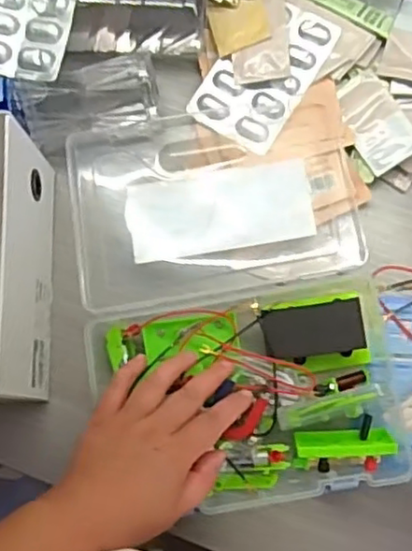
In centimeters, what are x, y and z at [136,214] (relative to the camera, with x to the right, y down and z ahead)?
(-5.7, -5.0, 54.9)

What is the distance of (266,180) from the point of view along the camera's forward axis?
0.56 meters

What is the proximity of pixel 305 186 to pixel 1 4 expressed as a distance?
29.6 centimetres

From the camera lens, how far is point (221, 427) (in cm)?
47.6

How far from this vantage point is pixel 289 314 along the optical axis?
1.686ft

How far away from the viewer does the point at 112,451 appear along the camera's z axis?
0.45 meters

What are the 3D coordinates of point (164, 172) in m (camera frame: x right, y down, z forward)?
(-0.035, -0.087, 0.561)

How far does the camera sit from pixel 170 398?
1.565ft

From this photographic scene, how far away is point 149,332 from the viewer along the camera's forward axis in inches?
20.69

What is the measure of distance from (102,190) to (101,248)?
0.162ft

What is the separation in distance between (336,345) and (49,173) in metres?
0.28

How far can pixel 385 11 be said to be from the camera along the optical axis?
0.57 meters

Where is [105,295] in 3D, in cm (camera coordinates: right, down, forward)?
(-8.1, 1.6, 53.6)

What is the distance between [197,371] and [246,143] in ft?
0.66

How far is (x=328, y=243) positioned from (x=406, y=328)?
9.6cm

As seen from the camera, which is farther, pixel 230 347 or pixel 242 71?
pixel 242 71

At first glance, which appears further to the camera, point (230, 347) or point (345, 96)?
point (345, 96)

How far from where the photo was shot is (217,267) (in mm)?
538

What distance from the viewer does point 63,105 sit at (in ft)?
1.87

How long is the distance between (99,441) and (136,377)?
5.7cm
